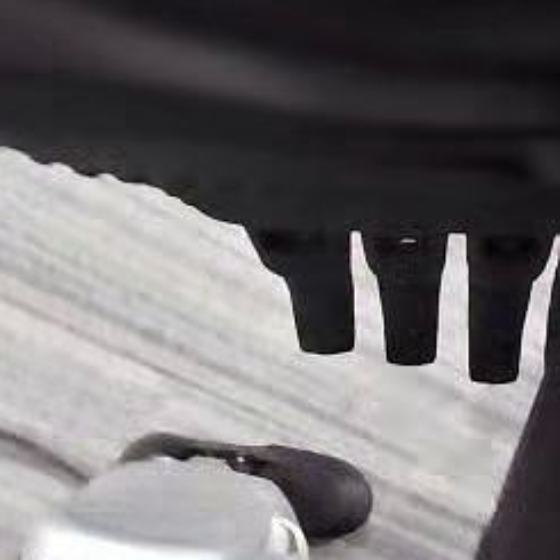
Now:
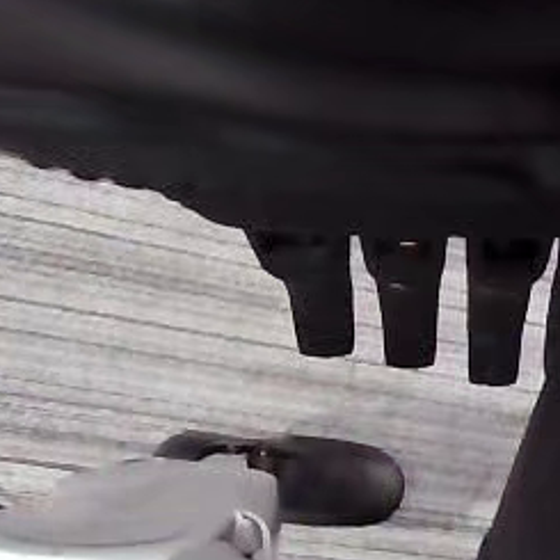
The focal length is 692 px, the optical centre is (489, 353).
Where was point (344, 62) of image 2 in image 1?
on the gripper
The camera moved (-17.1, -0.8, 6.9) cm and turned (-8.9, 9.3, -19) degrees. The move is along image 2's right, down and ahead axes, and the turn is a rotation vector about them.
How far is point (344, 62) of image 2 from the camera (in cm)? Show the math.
In image 1: it moves with the camera, so can't triangulate
Estimated depth ≈ 4.8 cm
